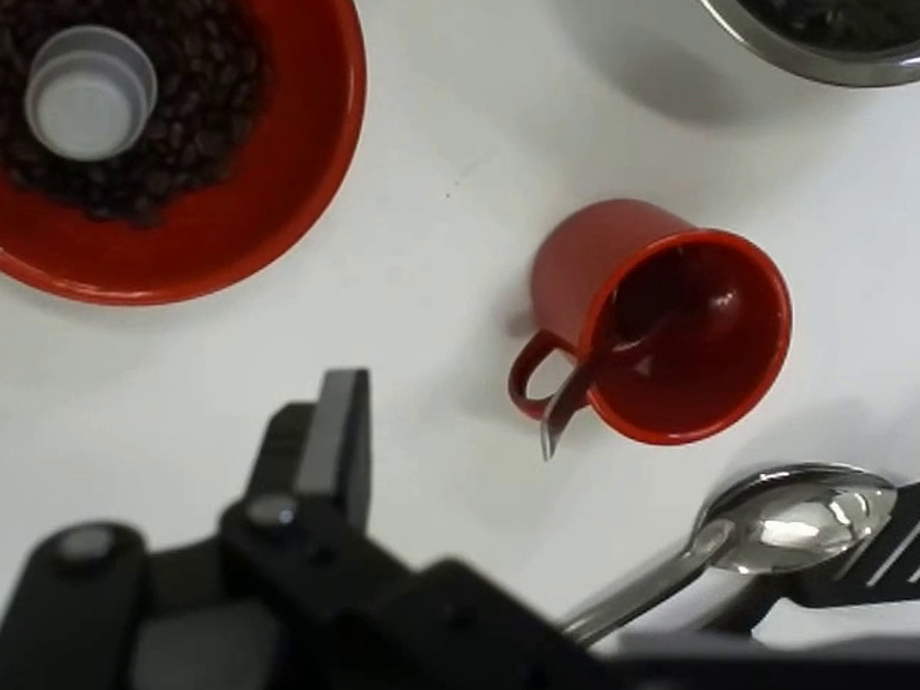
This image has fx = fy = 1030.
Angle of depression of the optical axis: 65°
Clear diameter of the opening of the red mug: 0.08m
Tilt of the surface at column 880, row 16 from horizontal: 67°
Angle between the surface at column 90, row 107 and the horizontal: 8°
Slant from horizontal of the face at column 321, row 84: 65°
